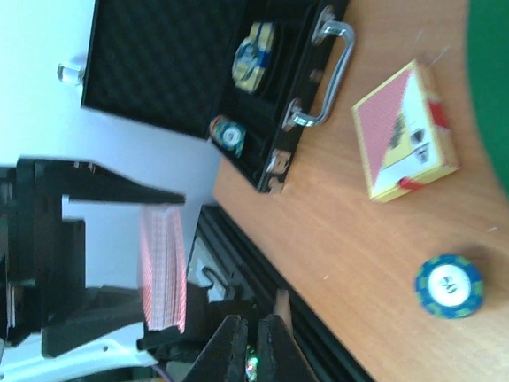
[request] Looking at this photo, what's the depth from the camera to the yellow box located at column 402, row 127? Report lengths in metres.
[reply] 0.266m
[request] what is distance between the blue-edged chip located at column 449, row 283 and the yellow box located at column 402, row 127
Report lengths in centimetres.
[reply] 12.0cm
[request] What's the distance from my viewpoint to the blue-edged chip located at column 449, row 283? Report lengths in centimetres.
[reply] 22.2cm
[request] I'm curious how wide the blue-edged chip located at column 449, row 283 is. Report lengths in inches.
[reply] 1.7in
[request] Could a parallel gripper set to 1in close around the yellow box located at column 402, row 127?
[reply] nope
